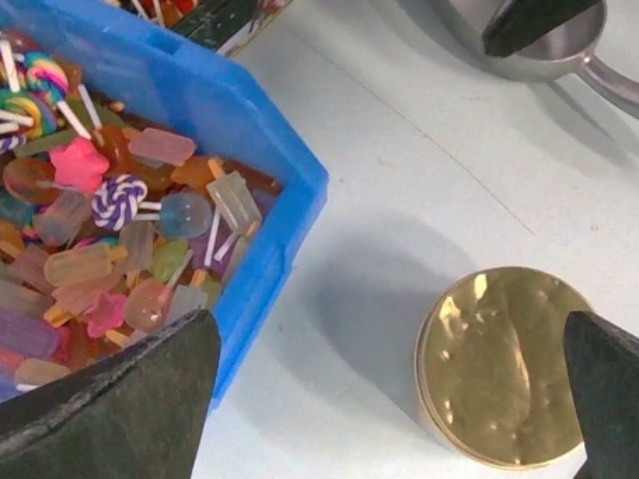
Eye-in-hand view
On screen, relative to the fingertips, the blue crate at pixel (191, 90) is higher.
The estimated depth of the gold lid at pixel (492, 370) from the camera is 24.6 centimeters.
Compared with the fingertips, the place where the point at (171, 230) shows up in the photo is higher.
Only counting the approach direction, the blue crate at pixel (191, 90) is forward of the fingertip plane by 11.5 centimeters.
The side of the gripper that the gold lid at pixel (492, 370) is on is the right.
